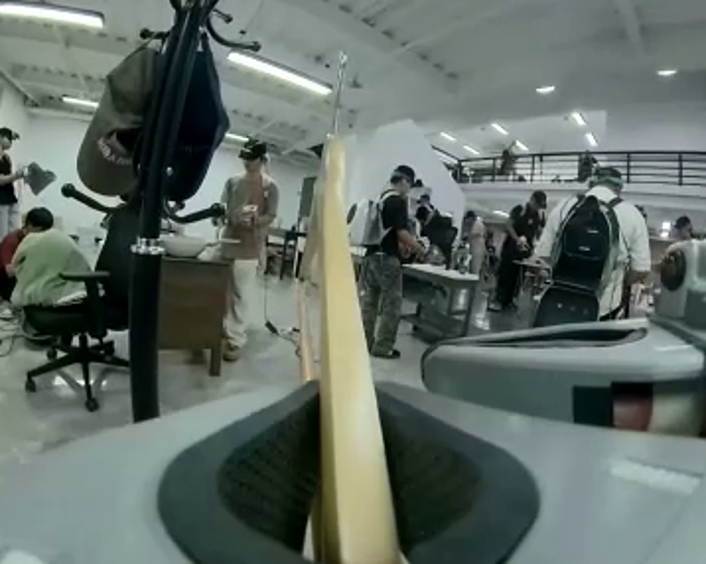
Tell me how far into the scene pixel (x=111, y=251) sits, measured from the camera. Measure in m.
1.413 m
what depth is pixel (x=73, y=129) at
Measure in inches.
139.6 in
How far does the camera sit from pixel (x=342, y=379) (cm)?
9.2 cm
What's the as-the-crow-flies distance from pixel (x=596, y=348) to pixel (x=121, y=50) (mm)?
4541 mm
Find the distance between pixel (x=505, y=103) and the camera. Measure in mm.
3048 mm
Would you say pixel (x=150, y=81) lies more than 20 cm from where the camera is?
yep
